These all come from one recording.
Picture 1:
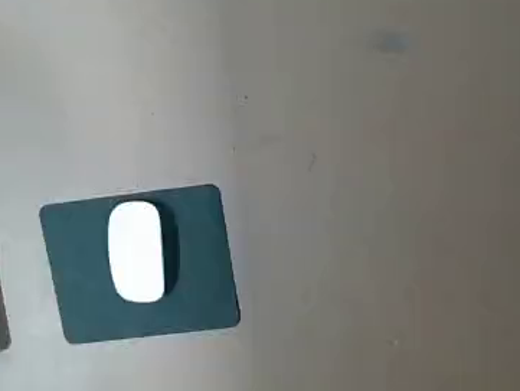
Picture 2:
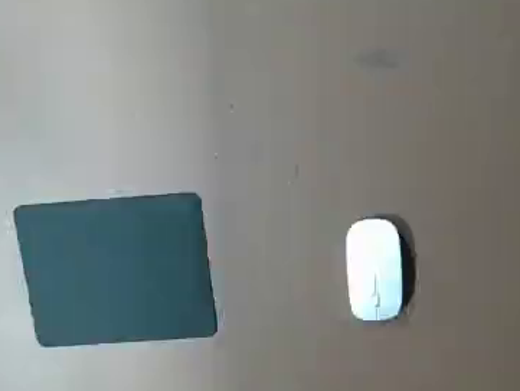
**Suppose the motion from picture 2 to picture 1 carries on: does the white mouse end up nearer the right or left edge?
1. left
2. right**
1. left

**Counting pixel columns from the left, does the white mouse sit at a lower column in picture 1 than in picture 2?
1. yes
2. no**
1. yes

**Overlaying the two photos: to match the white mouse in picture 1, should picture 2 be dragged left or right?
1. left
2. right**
1. left

